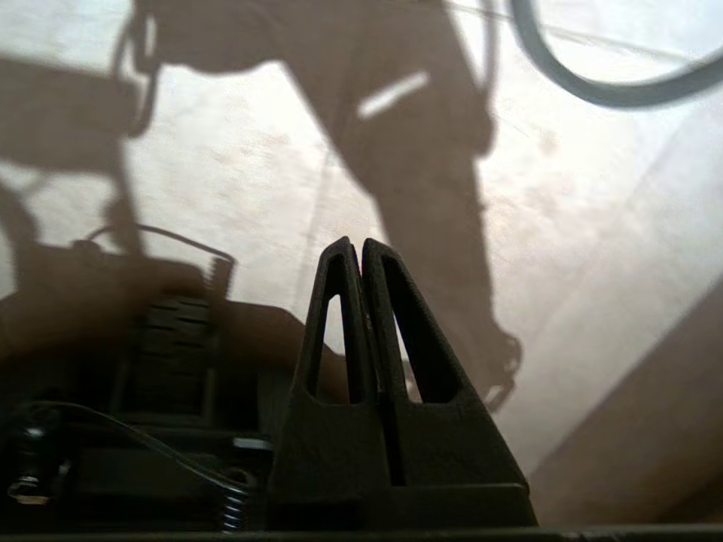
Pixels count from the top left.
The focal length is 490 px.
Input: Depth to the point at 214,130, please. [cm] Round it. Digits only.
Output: 38
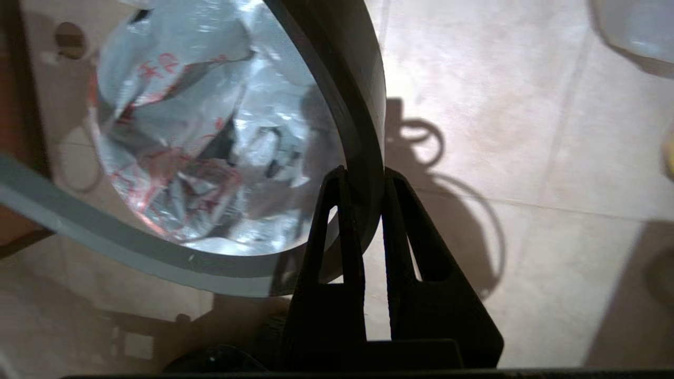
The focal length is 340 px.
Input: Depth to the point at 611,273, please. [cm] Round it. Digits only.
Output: 58
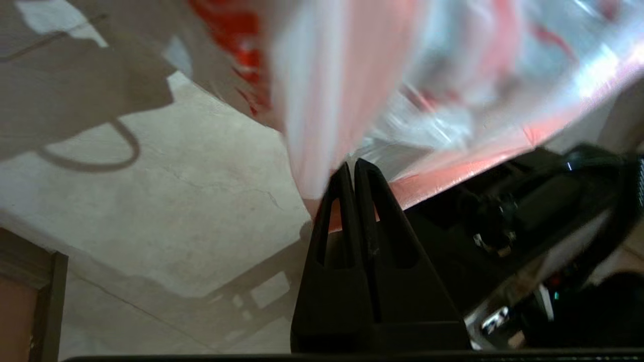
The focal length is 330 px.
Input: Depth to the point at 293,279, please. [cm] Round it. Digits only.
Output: 61
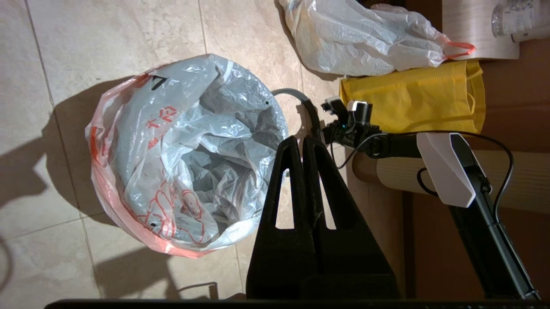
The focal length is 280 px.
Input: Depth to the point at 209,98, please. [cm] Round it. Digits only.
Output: 44
